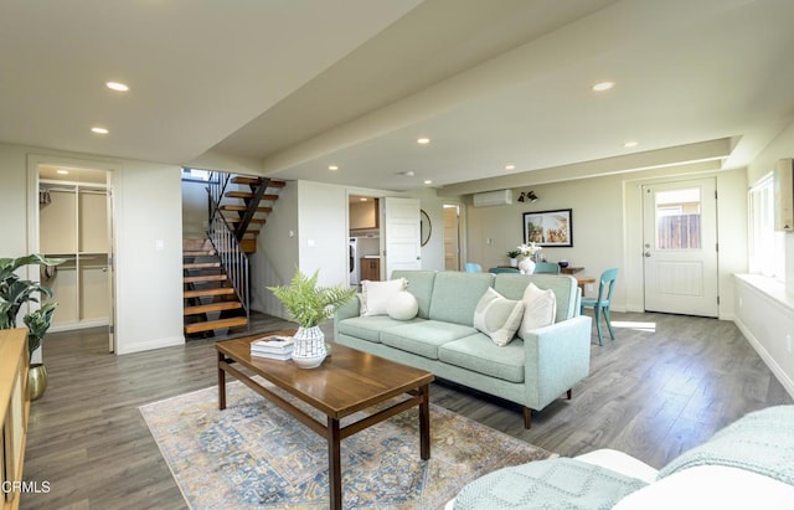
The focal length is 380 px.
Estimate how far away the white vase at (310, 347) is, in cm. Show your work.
Edges: (310, 326), (310, 369)
Real size ≈ 24.2 cm
Apparent size = 369 − 326 = 43 px
Depth = focal length × real size ÷ apparent size = 380 × 24.2 ÷ 43 = 213.9 cm
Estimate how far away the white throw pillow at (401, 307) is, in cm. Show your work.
Edges: (385, 305), (418, 305)
Real size ≈ 31.6 cm
Apparent size = 418 − 385 = 33 px
Depth = focal length × real size ÷ apparent size = 380 × 31.6 ÷ 33 = 363.9 cm
